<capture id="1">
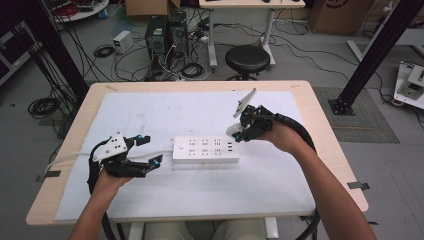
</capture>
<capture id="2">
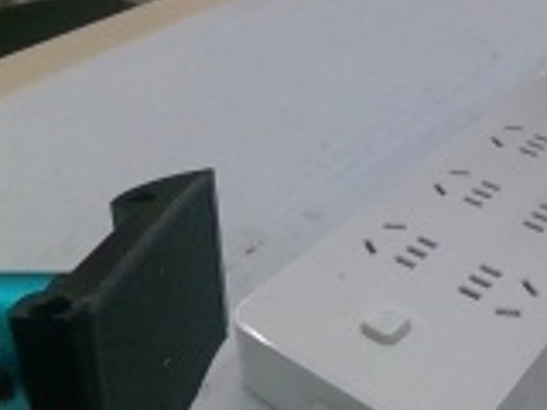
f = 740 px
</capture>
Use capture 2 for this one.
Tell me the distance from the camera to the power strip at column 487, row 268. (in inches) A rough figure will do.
Approximately 9 inches
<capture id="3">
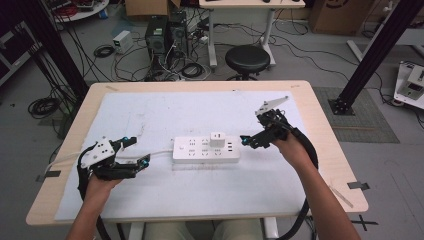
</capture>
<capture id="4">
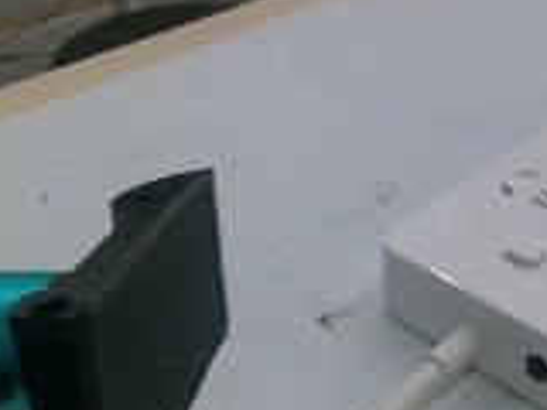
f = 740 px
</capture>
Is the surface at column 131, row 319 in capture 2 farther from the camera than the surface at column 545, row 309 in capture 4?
No
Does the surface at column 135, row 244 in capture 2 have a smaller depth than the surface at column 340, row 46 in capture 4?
Yes
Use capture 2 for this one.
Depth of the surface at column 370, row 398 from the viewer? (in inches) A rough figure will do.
Approximately 8 inches
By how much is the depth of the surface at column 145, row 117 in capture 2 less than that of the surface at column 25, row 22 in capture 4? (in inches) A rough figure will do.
84 inches
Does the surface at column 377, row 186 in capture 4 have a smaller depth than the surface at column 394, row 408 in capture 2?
No
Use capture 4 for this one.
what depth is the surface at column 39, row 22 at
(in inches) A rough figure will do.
Approximately 100 inches
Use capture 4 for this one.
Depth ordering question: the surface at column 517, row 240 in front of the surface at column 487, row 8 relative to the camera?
Yes
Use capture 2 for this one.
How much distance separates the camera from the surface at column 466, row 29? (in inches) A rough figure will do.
Approximately 18 inches
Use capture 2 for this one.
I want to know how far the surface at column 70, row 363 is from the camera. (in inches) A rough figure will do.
Approximately 3 inches
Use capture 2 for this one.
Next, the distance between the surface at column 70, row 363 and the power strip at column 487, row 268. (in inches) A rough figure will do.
Approximately 7 inches
